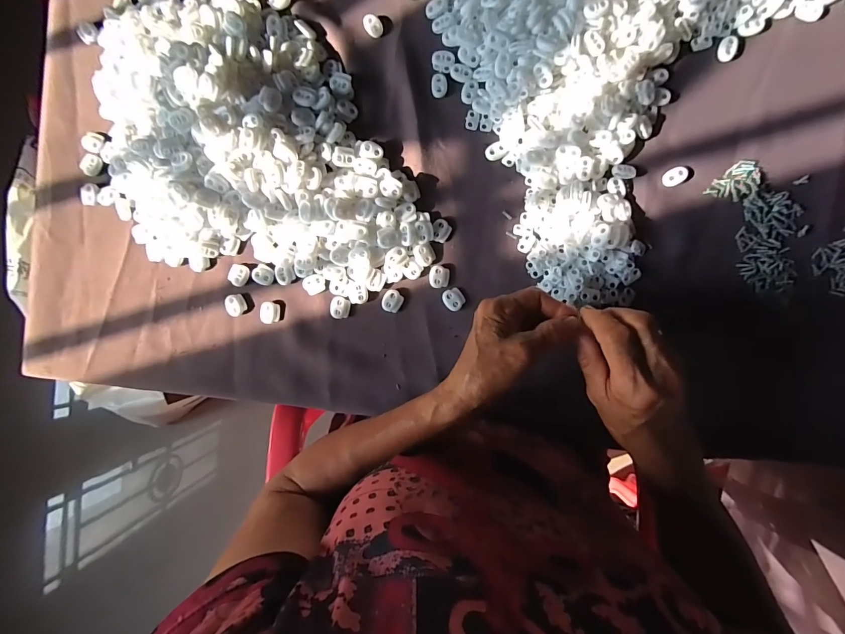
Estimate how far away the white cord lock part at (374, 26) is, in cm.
39.1
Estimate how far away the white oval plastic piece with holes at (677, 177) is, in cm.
37.7
